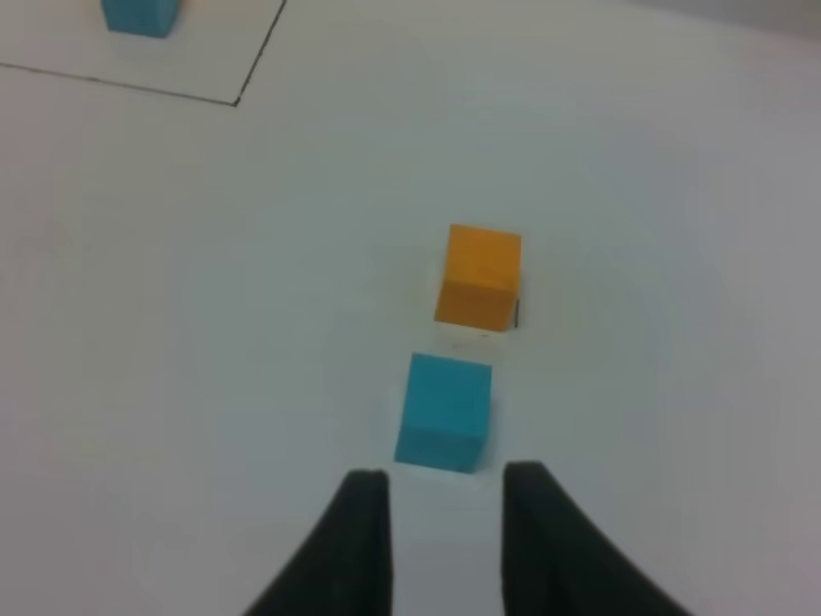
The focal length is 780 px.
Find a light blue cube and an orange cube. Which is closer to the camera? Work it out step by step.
Light blue cube: at (443, 412), depth ≈ 36.1 cm
Orange cube: at (480, 277), depth ≈ 40.9 cm
Comparison: 36.1 < 40.9
Closer: light blue cube
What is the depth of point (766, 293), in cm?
47.7
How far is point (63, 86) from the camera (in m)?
0.509
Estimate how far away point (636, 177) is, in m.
0.526
